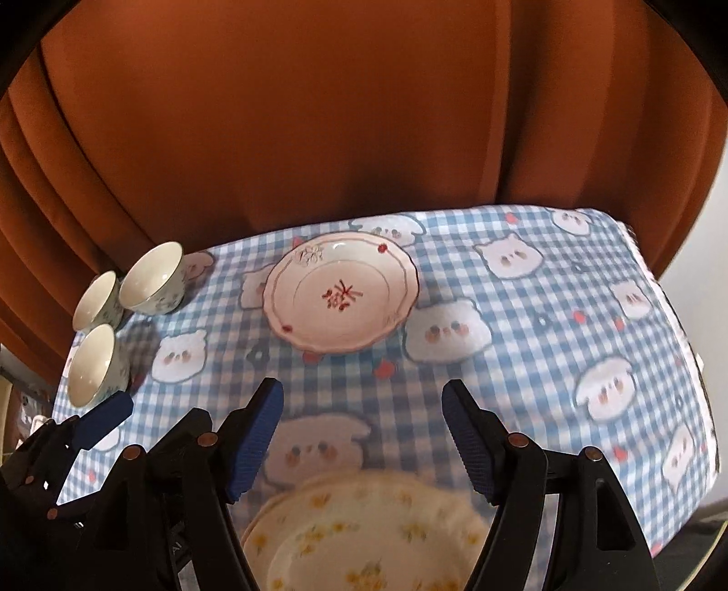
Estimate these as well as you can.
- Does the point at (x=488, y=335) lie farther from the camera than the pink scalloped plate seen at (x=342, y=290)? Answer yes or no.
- No.
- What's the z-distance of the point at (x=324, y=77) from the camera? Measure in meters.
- Somewhere near 0.237 meters.
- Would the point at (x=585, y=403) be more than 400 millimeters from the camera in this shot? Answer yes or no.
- No.
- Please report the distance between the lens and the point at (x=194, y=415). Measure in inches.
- Somewhere near 4.4 inches.
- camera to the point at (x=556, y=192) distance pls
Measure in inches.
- I'd estimate 15.0 inches.
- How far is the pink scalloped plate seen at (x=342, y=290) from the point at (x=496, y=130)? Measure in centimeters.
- My estimate is 30.3 centimeters.
